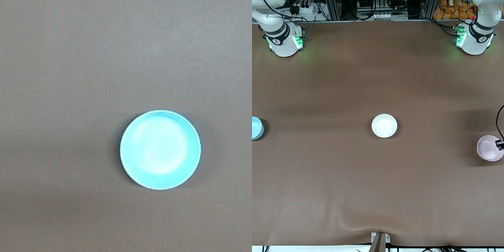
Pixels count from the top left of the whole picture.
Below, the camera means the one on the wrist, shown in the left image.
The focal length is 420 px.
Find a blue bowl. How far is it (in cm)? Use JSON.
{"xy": [160, 149], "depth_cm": 65.1}
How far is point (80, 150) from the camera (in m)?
0.67
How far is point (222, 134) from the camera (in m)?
0.66
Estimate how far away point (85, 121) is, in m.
0.66
